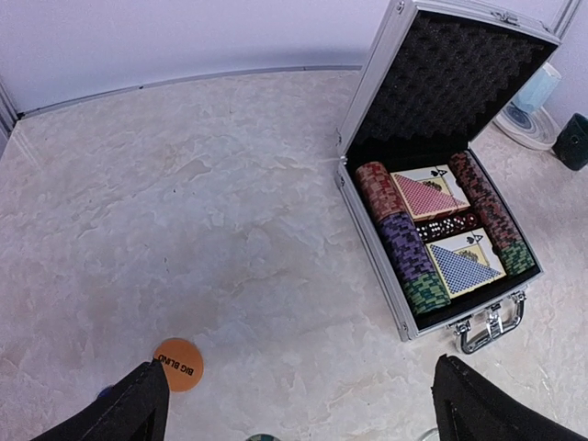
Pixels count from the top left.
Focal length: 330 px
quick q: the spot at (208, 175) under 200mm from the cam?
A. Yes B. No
B.
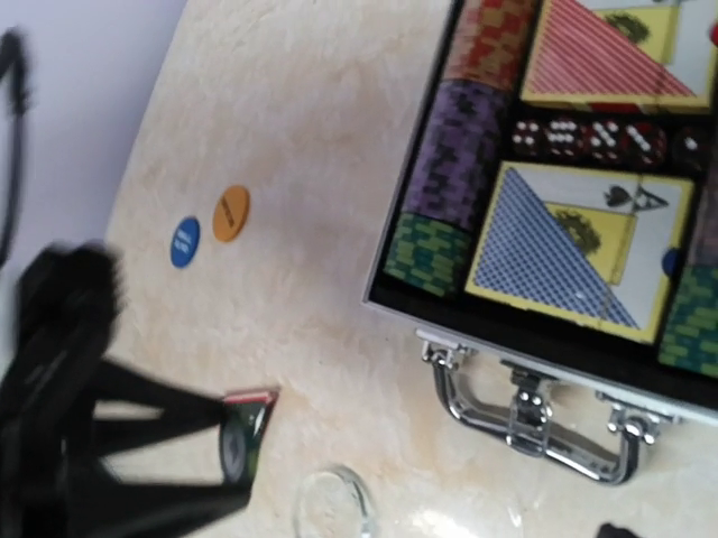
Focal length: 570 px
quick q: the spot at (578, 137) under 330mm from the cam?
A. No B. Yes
B.
